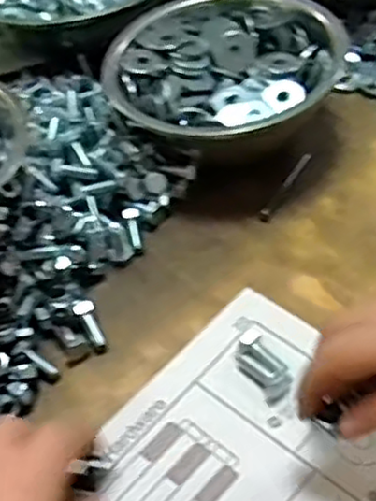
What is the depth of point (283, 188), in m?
0.518
